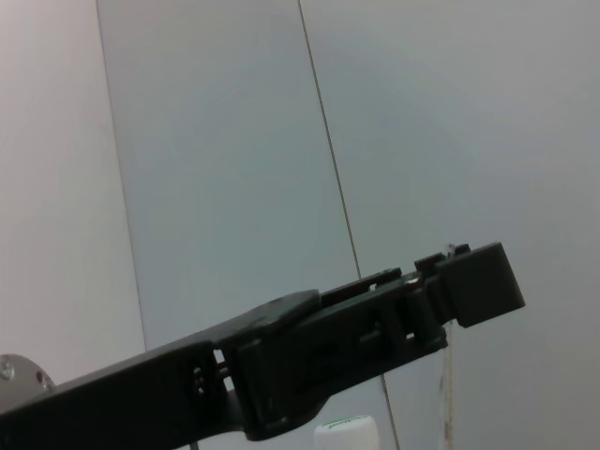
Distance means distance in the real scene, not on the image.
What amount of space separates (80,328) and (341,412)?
0.37 m

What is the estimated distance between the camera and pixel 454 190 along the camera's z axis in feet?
1.70

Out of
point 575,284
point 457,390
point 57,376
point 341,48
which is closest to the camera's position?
point 575,284

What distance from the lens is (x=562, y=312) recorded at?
0.46m

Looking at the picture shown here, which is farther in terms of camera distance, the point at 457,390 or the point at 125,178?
the point at 125,178

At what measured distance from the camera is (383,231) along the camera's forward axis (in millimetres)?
565

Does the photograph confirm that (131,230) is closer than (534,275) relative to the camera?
No

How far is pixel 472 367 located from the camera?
0.50 m

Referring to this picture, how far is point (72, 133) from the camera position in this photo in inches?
32.03

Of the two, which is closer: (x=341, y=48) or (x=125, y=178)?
(x=341, y=48)

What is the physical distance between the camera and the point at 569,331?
454 millimetres

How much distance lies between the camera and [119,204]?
84.1 centimetres

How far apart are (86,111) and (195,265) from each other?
0.30m

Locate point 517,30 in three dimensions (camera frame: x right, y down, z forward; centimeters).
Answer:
(17.9, -16.6, 48.6)

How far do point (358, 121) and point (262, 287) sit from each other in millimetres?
225

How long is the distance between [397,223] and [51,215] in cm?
47.3

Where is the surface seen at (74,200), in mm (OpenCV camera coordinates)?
(-320, -36, 789)

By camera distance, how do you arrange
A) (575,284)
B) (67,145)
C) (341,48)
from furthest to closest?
(67,145)
(341,48)
(575,284)

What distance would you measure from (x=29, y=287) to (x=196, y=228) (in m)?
0.22

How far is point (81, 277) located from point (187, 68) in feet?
1.03

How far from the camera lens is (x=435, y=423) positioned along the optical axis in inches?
20.68

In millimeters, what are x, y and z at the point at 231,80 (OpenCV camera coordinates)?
(-94, -183, 714)

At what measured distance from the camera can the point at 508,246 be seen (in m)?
0.49
